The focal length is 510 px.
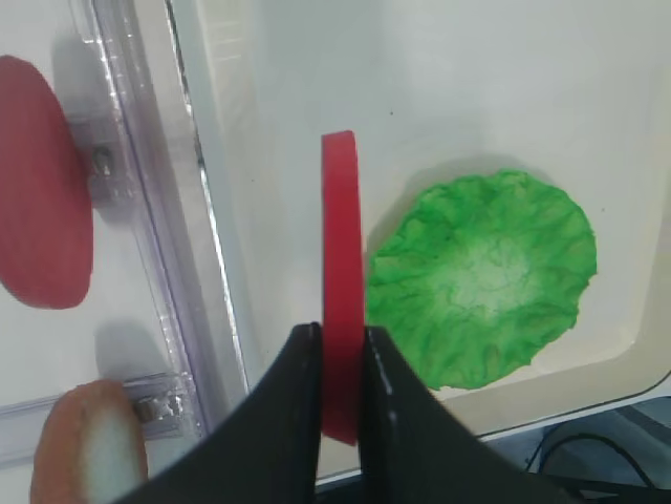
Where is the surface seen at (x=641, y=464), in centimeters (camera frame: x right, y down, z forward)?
(41.8, 32.3, 71.0)

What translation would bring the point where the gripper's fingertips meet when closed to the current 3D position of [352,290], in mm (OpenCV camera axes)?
(2, -15, -13)

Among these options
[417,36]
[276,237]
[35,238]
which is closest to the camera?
[35,238]

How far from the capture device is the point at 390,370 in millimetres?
94

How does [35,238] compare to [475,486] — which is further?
[35,238]

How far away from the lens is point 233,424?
0.077 metres

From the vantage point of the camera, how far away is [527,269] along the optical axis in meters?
0.254

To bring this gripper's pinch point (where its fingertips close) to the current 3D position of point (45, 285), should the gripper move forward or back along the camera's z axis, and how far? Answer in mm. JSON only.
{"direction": "forward", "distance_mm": 35}

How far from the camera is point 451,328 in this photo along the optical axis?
10.27 inches

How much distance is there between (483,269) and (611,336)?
136 mm

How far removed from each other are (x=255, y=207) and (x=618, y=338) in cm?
24.8

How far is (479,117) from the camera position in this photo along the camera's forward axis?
0.239 m

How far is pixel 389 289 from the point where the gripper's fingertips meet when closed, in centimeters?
12.3

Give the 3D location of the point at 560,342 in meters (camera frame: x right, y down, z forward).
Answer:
(0.136, 0.069, 0.315)

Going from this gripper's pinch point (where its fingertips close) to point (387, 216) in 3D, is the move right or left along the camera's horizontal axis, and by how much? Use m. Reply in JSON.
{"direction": "right", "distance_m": 0.024}

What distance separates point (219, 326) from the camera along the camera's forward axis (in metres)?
0.254

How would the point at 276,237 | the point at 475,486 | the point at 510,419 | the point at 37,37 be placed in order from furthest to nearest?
the point at 510,419 > the point at 276,237 > the point at 37,37 > the point at 475,486

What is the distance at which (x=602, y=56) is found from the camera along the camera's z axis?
0.783 ft

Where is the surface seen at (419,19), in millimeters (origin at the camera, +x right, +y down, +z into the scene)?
(35, -87, 215)

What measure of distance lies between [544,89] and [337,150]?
0.517 ft

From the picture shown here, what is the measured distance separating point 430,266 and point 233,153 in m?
0.104

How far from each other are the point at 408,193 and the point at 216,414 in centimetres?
15.3

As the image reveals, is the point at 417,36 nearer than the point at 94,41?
No

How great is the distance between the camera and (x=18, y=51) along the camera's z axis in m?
0.192

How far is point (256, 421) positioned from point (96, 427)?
161 millimetres

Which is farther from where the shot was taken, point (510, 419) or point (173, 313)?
point (510, 419)

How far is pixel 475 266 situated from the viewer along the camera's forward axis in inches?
9.74
